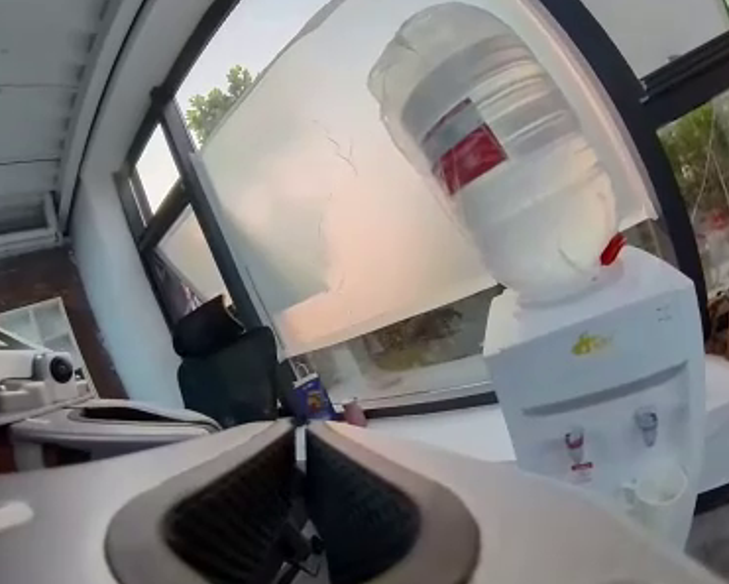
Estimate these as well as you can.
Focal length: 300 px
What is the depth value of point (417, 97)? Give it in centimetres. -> 39.5
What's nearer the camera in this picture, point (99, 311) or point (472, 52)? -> point (472, 52)
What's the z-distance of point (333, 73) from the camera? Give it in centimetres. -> 97.7
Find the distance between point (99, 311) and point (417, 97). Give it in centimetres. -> 301.0
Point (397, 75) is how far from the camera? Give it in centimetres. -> 39.0
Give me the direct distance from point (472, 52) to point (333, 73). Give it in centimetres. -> 85.4
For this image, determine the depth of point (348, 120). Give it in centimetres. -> 101.8
